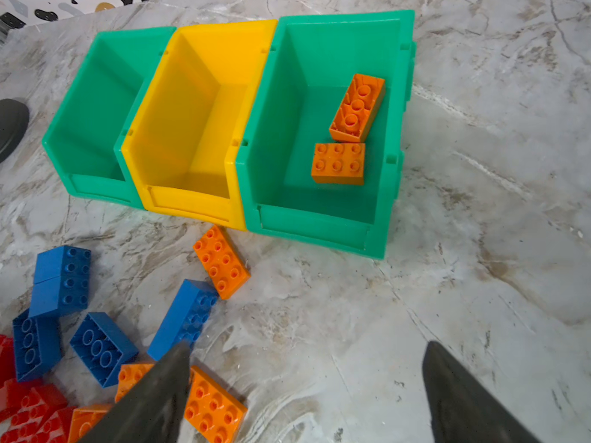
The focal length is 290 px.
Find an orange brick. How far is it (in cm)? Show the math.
Position in the image: (362, 99)
Edges: (342, 102), (375, 116)
Size in pixels = √((375 - 342)² + (116 - 102)²) = 36 px
Actual size ≈ 3.6 cm
Distance from the camera = focal length × actual size / size in pixels = 290 × 3.6 / 36 = 29.0 cm
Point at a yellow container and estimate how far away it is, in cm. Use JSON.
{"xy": [183, 138], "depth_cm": 32.4}
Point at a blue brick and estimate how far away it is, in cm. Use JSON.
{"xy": [103, 347], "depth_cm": 27.7}
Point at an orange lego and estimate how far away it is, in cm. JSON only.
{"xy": [214, 411], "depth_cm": 23.8}
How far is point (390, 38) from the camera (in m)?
0.248
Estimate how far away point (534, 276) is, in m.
0.216
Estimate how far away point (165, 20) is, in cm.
45.5
